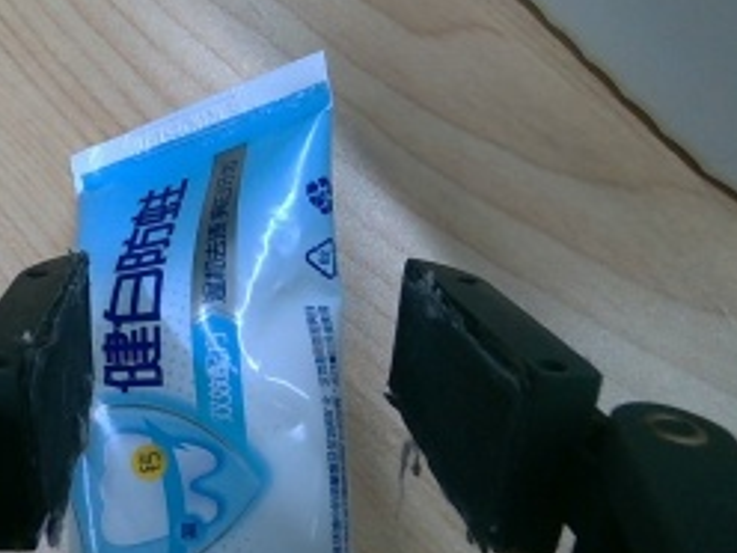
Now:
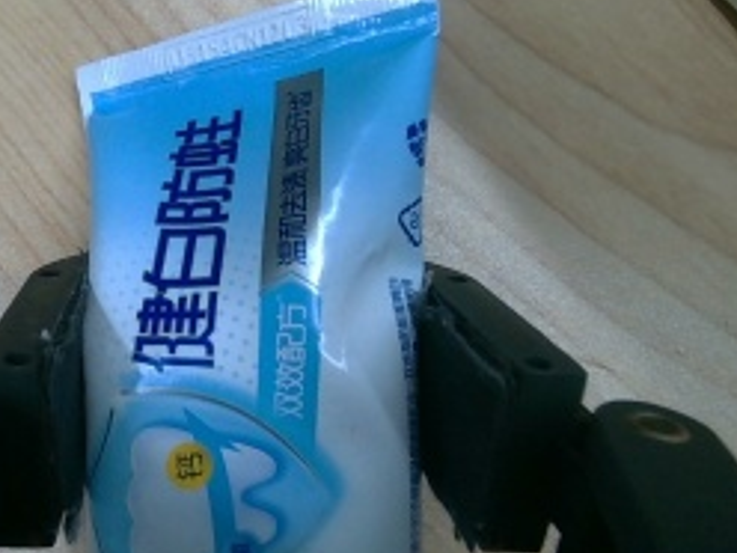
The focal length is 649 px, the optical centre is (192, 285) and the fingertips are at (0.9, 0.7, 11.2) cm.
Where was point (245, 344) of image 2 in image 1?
[183, 366]
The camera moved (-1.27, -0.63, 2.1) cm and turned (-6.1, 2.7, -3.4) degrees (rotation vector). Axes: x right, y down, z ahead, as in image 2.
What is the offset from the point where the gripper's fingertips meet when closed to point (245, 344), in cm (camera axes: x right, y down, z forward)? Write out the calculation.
Same point in image 1: (183, 366)
Lens distortion: small
Without the rotation = (183, 366) rotated by (6.1, -2.7, 3.4) degrees = (150, 295)
Parallax in x = 150 - 245 = -95 px
Pixels from centre = 150 - 192 = -42 px
Depth = (focal length * move right - pixels from centre * move ahead) / parallax = (649 * (-1.27) - (-42) * 2.1) / (-95) = (-824.23 - (-88.2)) / (-95) = -736.03 / (-95) = 7.7 cm
Right of the camera = (x - centre x) * depth / focal length = (245 - 192) * 7.7 / 649 = 0.6 cm
Down from the camera = (y - centre y) * depth / focal length = (344 - 285) * 7.7 / 649 = 0.7 cm
From the fingertips = (right, down, depth) - fingertips = (0.6, 0.7, 7.7) - (0.9, 0.7, 11.2) = (-0.3, 0.0, -3.5) cm
Between the fingers? maybe
